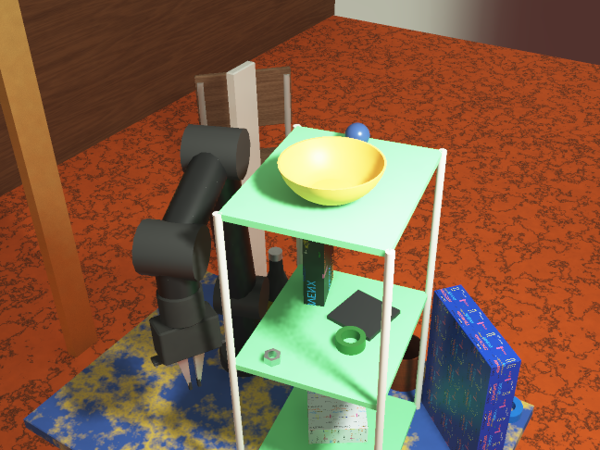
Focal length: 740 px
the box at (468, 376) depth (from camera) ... 126 centimetres
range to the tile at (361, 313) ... 127 centimetres
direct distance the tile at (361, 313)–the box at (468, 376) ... 21 centimetres
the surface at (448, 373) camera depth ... 134 centimetres
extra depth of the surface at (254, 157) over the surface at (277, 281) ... 112 centimetres
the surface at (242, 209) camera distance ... 103 centimetres
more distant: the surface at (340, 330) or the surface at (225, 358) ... the surface at (225, 358)
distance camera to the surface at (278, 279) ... 157 centimetres
